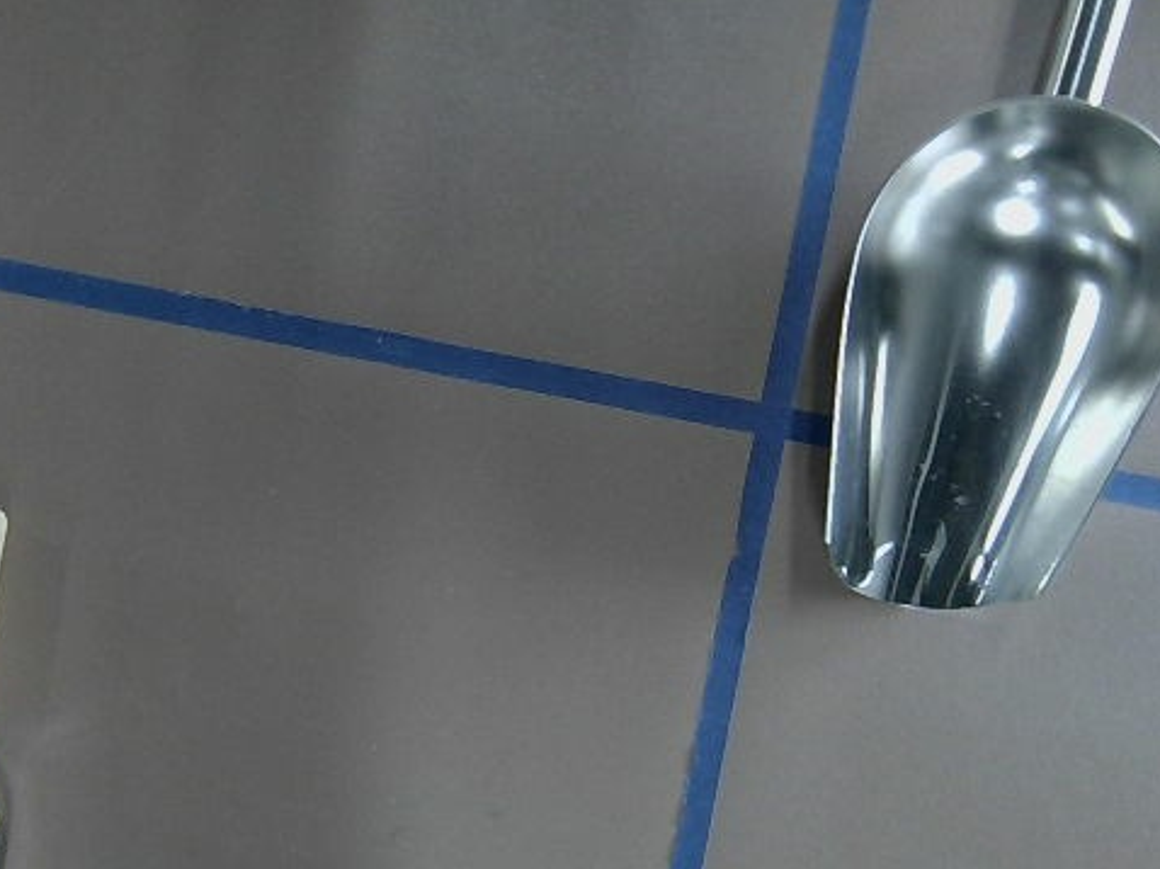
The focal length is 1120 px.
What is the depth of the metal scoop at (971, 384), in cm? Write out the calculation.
Actual span ≈ 14.9 cm
Edges: (866, 595), (1107, 113)
Span in the image = √((1107 - 866)² + (595 - 113)²) = 539 px
Depth = focal length · actual span / span in the image = 1120 · 14.9 / 539 = 31.0 cm
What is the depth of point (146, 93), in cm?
35.0
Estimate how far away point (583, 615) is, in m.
0.36
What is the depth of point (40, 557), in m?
0.35
